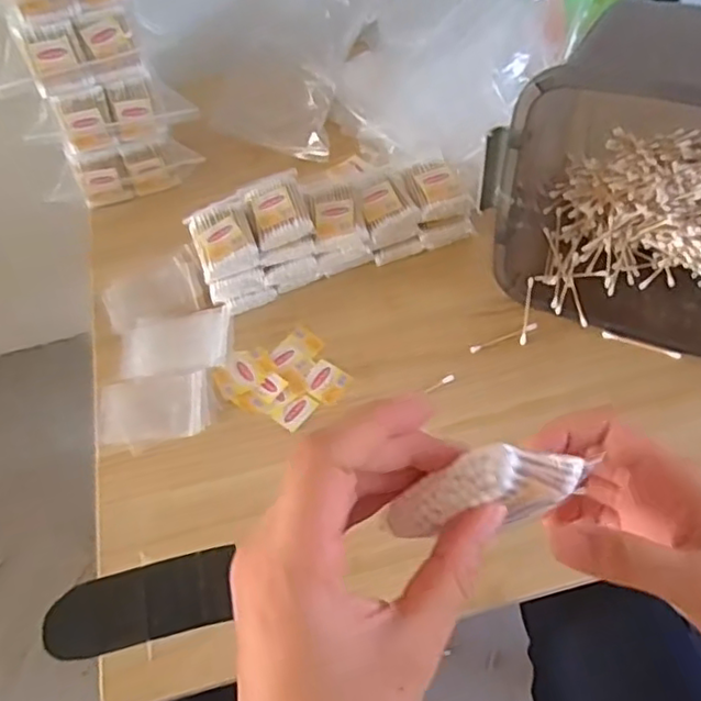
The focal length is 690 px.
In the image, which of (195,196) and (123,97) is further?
(195,196)

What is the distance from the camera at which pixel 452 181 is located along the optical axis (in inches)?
27.51

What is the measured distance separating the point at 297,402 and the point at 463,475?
413 millimetres

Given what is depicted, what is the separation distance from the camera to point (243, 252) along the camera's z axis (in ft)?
2.164

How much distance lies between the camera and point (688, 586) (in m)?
0.273

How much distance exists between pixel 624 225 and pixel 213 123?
48.7cm

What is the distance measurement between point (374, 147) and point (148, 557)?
513 millimetres

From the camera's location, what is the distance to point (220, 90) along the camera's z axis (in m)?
0.813

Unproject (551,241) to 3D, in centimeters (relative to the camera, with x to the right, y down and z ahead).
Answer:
(20.9, -11.4, 71.6)

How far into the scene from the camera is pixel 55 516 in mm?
1110

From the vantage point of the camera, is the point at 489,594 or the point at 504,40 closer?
the point at 489,594

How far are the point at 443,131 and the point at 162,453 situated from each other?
434 millimetres

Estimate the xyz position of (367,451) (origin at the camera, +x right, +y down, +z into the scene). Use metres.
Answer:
(0.006, 0.033, 0.223)

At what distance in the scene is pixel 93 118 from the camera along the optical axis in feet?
2.448

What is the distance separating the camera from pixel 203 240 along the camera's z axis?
0.671m

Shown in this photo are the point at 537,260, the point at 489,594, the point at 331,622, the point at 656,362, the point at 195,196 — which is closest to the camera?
the point at 331,622

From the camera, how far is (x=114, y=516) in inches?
23.81

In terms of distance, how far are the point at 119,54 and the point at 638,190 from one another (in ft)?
1.783

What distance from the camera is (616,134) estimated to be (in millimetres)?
688

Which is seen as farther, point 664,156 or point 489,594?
point 664,156

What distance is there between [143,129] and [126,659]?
0.543 m

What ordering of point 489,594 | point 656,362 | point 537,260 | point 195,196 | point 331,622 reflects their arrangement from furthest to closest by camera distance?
point 195,196, point 537,260, point 656,362, point 489,594, point 331,622

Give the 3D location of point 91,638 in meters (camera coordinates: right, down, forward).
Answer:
(-0.209, 0.233, 0.557)
